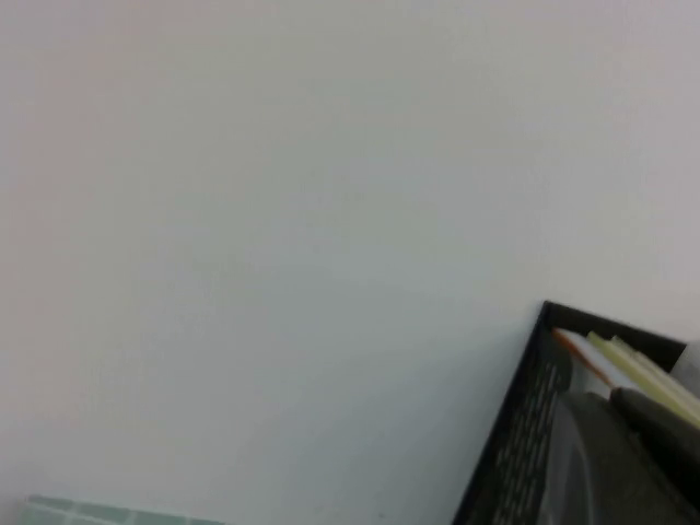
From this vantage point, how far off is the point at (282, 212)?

Estimated at 21.4 in.

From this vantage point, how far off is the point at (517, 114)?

Estimated at 21.1 in.

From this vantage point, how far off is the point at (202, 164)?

Estimated at 20.7 in.

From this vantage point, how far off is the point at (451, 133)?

Estimated at 21.1 in.

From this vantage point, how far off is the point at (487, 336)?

Estimated at 23.5 in.

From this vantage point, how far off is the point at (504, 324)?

Estimated at 23.4 in.

